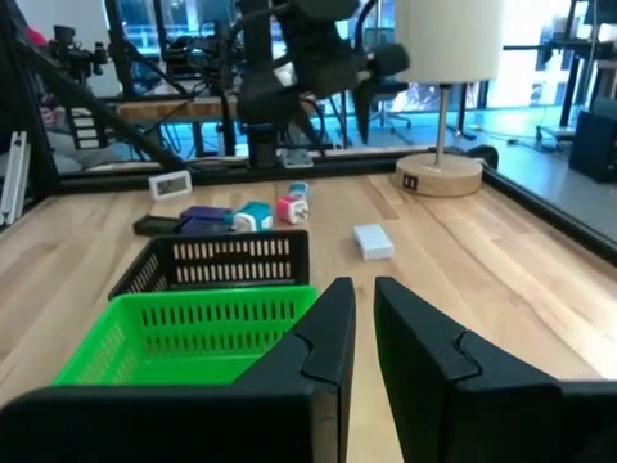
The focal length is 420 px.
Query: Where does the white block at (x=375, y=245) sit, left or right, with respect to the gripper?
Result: Right!
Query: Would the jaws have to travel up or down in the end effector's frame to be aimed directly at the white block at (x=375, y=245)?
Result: The gripper should go down.
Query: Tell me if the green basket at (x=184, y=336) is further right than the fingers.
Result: No.
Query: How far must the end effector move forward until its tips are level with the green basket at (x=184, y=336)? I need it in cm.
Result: Around 17.9 cm forward.
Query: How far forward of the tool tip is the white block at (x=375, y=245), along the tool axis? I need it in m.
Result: 0.345 m forward.
